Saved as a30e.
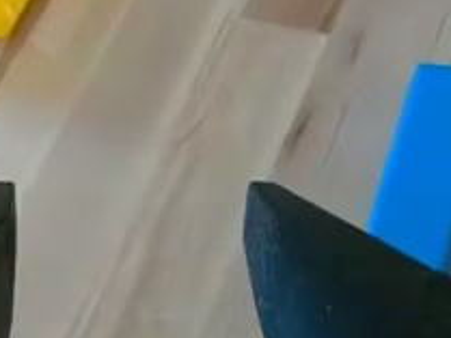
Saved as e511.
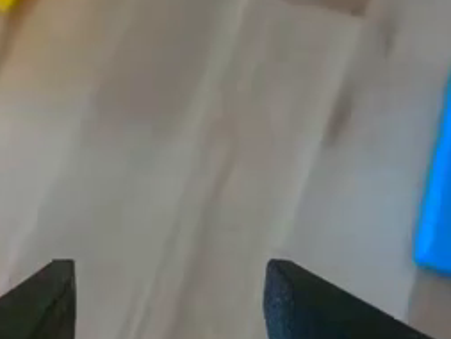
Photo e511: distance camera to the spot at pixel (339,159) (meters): 0.222
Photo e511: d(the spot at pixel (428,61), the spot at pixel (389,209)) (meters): 0.060
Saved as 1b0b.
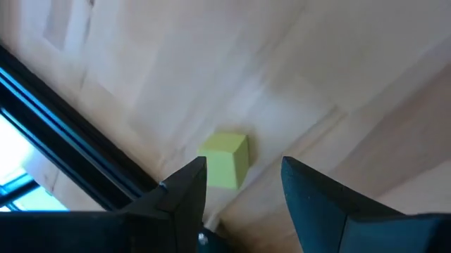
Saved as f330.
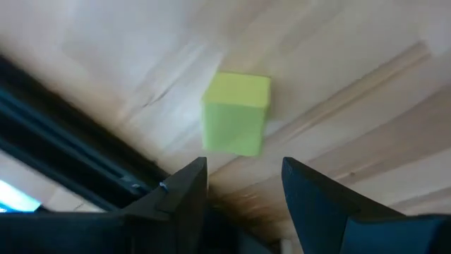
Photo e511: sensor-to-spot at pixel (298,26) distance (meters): 0.241
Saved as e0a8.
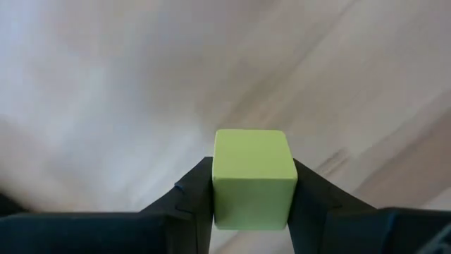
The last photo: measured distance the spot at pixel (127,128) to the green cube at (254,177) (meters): 0.094
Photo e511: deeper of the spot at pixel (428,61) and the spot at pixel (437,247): spot at pixel (428,61)
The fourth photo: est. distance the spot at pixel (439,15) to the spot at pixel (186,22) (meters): 0.111
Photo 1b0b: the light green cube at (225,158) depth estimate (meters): 0.163
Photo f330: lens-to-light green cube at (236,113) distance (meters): 0.113
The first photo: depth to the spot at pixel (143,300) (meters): 0.256
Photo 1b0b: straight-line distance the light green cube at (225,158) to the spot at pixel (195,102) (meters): 0.057
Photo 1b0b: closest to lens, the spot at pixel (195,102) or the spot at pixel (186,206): spot at pixel (186,206)
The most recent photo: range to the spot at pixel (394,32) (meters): 0.112
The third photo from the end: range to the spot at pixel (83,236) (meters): 0.035
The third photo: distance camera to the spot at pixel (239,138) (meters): 0.176
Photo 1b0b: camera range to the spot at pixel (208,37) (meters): 0.161
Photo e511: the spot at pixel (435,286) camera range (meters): 0.207
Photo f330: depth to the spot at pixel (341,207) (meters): 0.063
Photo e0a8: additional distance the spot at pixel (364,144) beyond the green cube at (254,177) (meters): 0.056
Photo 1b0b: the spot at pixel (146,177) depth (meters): 0.246
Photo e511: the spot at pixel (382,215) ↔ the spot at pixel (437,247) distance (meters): 0.024
